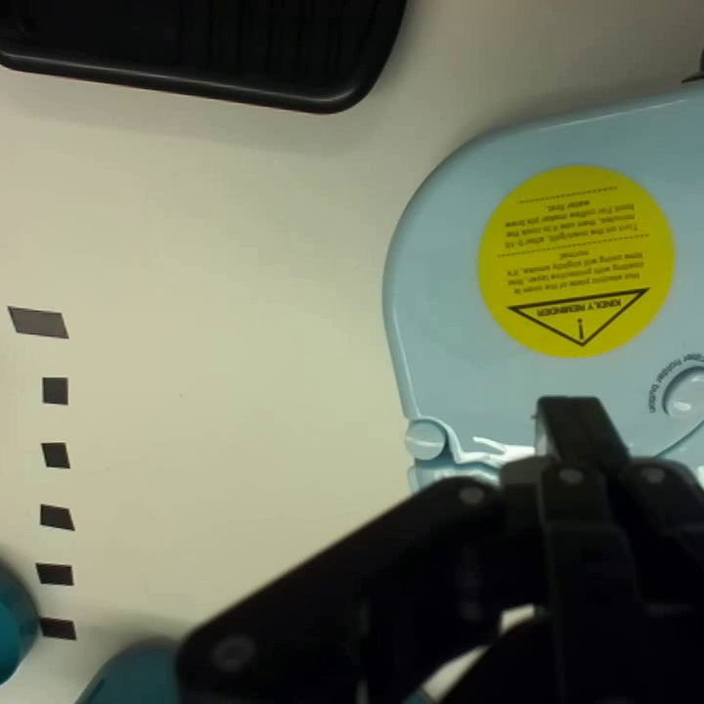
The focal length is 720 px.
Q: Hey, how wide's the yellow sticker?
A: About 6.4 cm.
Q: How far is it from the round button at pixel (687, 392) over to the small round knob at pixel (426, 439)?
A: About 9.3 cm.
